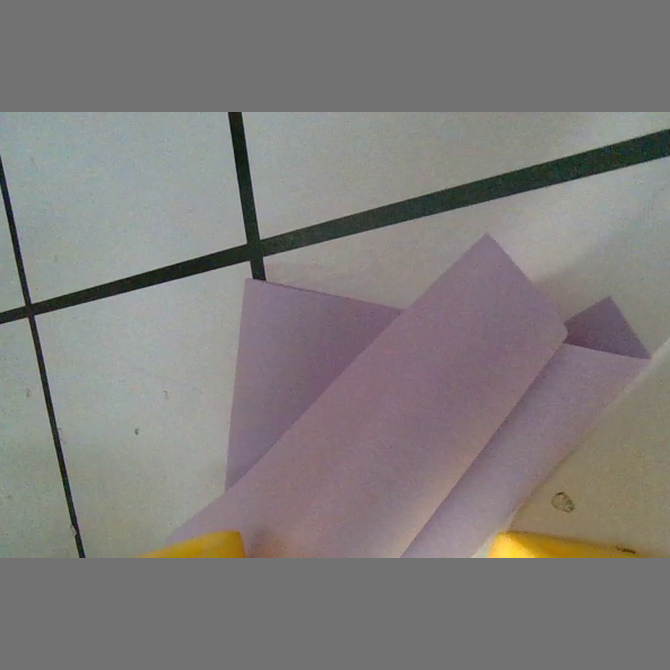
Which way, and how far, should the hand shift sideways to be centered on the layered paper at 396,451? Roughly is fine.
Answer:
right by 4 mm
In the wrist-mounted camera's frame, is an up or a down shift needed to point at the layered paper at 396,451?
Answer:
up
